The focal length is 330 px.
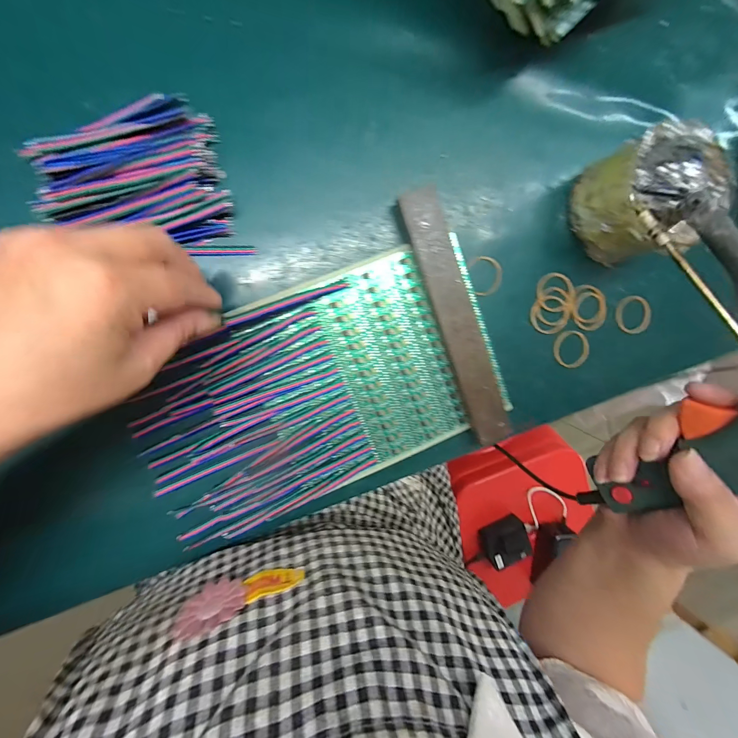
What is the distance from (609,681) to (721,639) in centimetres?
159.4

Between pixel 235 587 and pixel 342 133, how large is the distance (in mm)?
323

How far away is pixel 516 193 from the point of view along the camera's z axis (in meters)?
0.271

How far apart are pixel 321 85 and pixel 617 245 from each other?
0.857 feet

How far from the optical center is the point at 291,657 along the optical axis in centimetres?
16.2

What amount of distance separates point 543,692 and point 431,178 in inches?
13.65

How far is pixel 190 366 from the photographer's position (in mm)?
242

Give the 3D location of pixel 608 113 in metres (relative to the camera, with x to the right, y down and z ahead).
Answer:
(0.192, -0.205, 0.261)

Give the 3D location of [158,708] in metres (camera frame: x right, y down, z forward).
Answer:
(-0.095, 0.154, 0.148)

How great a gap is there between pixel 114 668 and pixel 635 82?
0.536 meters

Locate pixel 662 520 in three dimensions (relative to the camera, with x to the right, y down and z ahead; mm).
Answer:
(190, 98, 211)

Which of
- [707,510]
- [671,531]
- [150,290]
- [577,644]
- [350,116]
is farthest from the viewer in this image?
[577,644]

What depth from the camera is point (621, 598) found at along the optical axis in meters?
0.255

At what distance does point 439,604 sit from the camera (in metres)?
0.205

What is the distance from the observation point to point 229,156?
0.234 metres

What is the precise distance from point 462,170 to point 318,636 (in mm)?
333

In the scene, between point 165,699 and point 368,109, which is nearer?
point 165,699

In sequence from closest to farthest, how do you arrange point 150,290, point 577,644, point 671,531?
point 150,290, point 671,531, point 577,644

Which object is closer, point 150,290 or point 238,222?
point 150,290

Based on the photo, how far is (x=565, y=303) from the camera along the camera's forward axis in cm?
28.7

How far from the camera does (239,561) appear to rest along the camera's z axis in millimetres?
231

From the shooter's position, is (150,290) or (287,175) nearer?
(150,290)

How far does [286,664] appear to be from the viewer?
159 millimetres
